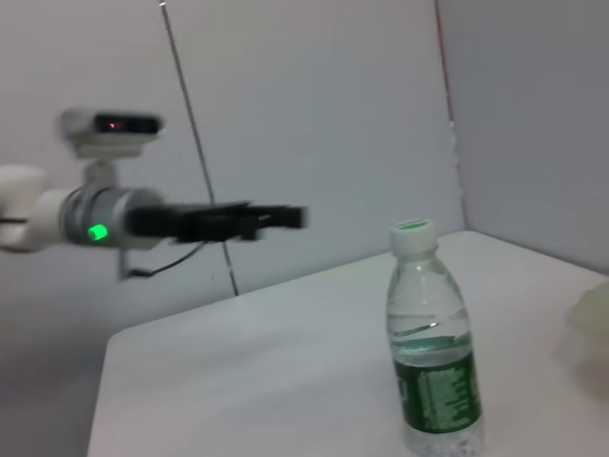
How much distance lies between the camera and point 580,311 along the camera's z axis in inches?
19.62

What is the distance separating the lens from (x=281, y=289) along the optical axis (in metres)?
0.876

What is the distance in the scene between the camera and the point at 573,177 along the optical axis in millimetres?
708

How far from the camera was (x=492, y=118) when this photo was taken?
2.718 ft

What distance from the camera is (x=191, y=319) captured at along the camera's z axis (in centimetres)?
83.1

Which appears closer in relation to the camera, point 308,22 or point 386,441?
point 386,441

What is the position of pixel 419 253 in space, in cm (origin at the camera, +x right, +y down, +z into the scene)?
(7.5, 1.6, 39.7)

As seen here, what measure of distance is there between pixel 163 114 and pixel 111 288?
0.260m

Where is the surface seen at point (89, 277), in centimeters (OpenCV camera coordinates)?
(-31.2, 6.7, 82.1)

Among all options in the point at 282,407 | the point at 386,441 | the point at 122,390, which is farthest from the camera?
the point at 122,390

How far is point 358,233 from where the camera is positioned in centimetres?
93.0

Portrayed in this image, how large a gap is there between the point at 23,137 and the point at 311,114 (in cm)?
39.3

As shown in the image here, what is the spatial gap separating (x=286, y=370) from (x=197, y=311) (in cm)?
28.0

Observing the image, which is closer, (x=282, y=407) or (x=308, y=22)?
(x=282, y=407)

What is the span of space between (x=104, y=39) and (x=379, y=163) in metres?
0.432

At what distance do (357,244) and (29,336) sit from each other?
500 millimetres

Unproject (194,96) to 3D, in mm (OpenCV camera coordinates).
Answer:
(-162, -186, 808)

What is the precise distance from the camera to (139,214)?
51.8 centimetres

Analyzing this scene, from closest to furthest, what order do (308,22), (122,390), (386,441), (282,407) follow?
(386,441) → (282,407) → (122,390) → (308,22)

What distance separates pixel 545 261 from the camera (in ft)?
2.533

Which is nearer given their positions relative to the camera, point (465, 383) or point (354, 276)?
point (465, 383)

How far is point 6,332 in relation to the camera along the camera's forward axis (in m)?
0.805

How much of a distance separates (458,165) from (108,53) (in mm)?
556
